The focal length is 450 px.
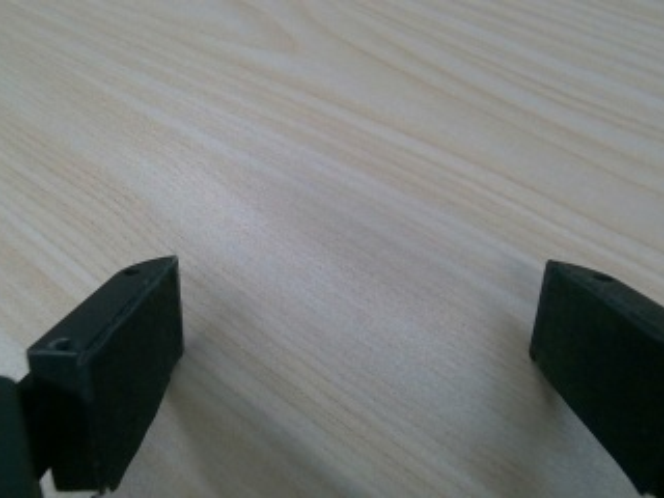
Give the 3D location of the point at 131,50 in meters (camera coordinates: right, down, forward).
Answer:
(-0.068, -0.068, 0.150)

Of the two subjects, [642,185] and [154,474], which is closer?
[154,474]

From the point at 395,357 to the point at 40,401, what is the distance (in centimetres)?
7.0

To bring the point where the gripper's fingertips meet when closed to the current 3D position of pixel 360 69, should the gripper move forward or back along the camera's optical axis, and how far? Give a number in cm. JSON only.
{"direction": "forward", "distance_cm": 3.6}

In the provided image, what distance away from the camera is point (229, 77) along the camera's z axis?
14.5cm

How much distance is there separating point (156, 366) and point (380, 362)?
0.049m

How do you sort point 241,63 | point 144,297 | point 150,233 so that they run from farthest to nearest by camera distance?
1. point 241,63
2. point 150,233
3. point 144,297

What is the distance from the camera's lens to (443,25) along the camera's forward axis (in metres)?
0.161

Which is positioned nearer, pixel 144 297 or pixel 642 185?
pixel 144 297

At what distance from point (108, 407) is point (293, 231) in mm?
67

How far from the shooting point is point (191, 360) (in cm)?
10.1

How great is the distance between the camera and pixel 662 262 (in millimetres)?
118

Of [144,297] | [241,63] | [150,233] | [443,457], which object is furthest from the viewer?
[241,63]

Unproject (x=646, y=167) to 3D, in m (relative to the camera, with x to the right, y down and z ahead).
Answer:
(0.091, -0.024, 0.133)

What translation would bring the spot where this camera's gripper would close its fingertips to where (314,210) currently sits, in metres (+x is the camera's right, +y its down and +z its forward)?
(-0.009, -0.017, 0.009)

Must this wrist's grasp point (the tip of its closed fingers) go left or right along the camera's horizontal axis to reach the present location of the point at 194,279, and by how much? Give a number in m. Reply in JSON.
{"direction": "left", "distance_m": 0.038}

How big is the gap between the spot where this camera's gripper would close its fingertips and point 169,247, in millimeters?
47

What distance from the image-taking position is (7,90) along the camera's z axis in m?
0.139

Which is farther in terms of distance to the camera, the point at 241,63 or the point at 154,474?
the point at 241,63

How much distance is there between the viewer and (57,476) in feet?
0.196

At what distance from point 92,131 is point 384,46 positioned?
0.099 metres

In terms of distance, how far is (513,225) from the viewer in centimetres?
12.2

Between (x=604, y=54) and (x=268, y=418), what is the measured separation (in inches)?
6.27

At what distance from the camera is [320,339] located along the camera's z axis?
0.345 ft

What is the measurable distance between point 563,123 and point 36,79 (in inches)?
6.61

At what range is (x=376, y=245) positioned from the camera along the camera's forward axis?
11.7 cm

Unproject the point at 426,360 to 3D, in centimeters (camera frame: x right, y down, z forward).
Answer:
(2.1, 2.5, 10.4)
